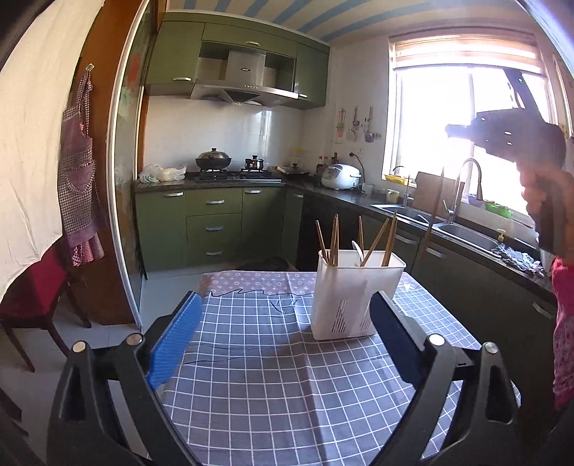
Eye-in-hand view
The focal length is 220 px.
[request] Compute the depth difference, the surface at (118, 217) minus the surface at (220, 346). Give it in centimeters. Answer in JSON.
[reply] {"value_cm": 64.4}
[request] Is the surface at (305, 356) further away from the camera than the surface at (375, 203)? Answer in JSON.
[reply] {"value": false}
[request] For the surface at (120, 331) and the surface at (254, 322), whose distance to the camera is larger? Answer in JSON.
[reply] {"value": "surface at (120, 331)"}
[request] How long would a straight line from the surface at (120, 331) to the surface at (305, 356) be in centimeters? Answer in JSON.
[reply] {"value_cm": 135.0}
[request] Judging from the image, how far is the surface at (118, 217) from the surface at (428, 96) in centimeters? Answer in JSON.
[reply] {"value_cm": 230.9}
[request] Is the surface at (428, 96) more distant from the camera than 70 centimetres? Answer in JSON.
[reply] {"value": true}
